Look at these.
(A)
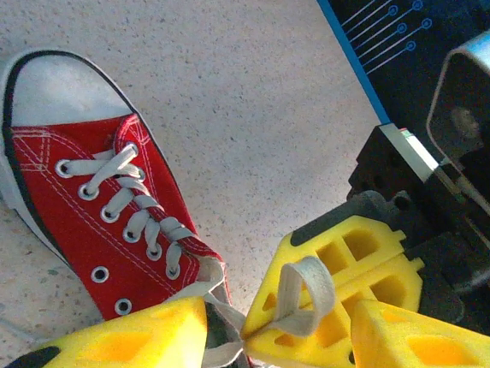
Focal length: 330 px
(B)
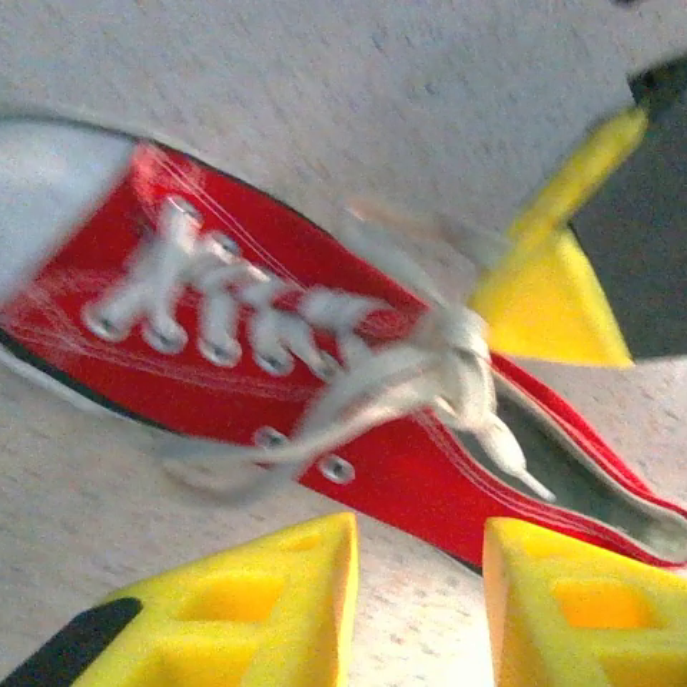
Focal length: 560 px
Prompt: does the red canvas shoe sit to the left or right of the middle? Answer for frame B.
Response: Left.

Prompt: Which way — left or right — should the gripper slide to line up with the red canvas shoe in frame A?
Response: Left.

